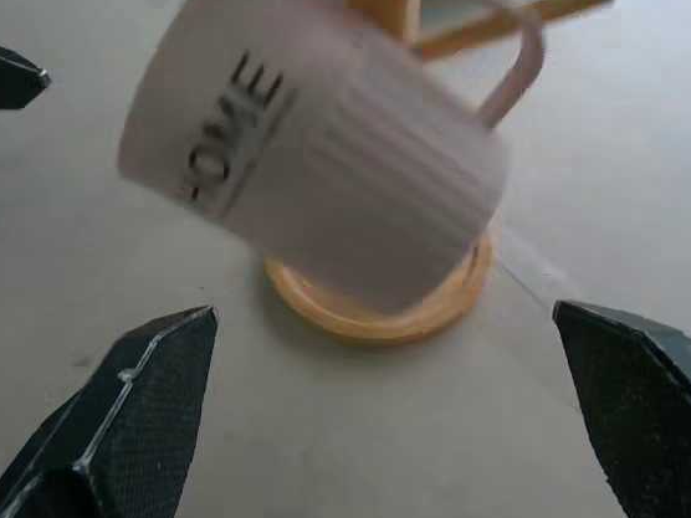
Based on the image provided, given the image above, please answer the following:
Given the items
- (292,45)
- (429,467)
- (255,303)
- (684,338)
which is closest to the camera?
(684,338)

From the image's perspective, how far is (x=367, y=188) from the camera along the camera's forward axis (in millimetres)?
123

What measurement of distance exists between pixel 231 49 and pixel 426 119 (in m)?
0.051

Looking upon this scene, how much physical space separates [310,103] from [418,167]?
0.102 feet

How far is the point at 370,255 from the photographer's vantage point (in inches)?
5.19

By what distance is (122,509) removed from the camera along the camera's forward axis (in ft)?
0.199

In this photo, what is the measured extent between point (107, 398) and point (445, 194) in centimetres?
9.3

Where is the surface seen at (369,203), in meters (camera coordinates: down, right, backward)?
(-0.014, 0.006, -0.124)

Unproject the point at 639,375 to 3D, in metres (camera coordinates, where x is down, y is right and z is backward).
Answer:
(0.018, 0.045, -0.074)

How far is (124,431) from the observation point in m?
0.062

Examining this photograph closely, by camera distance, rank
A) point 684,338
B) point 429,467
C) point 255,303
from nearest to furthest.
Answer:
point 684,338, point 429,467, point 255,303

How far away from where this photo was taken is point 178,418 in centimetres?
8.0

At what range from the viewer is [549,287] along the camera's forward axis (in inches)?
8.53

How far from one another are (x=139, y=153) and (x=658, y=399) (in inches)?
4.71

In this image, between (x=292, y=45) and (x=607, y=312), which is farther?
(x=292, y=45)

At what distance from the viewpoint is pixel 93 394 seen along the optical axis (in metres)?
0.064

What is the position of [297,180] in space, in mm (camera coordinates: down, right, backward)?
(-19, -12, -121)

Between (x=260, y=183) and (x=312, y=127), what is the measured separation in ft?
0.062

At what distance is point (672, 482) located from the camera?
0.066 m

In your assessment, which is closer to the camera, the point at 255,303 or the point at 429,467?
the point at 429,467

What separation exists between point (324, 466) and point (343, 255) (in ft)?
0.310

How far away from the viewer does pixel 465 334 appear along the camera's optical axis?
8.28 inches
